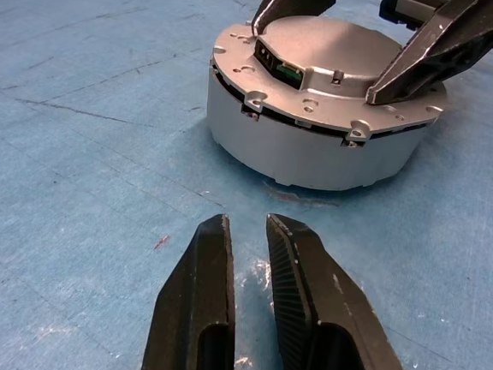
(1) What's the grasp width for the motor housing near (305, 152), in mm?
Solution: 88mm
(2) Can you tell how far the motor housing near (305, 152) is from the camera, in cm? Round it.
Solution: 12cm
